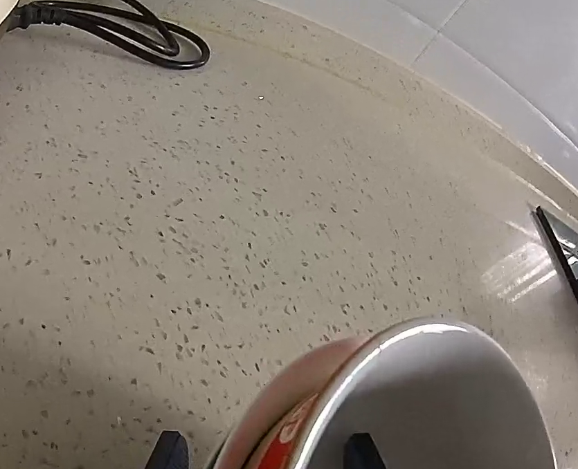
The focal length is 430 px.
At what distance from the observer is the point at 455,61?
16.11 inches

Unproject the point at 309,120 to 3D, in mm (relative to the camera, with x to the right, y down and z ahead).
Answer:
(16, -86, 314)

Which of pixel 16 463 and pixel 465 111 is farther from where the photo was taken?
pixel 465 111

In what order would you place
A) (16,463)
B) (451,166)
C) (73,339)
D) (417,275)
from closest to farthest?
(16,463) → (73,339) → (417,275) → (451,166)

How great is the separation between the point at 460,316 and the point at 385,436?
0.170 metres

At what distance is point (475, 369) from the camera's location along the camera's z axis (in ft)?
0.347

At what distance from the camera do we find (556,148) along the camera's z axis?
51.1 cm

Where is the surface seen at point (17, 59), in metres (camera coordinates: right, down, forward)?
(-0.167, -0.124, 0.219)

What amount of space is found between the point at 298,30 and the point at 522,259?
0.976 ft

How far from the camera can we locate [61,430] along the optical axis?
0.115m

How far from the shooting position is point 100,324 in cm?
14.5

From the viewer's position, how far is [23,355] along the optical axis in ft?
0.406

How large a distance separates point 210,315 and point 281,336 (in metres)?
0.033

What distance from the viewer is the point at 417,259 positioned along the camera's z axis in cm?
27.1

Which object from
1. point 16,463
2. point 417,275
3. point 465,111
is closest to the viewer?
point 16,463

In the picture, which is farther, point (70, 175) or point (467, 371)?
point (70, 175)

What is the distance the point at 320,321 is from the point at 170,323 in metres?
0.072

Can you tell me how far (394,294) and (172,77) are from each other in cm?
20.0

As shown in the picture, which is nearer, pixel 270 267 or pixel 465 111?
pixel 270 267

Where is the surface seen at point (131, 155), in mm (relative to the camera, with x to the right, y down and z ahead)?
(-79, -44, 208)

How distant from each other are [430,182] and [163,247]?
251mm

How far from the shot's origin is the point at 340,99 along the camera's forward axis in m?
0.365

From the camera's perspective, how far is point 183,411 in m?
0.140
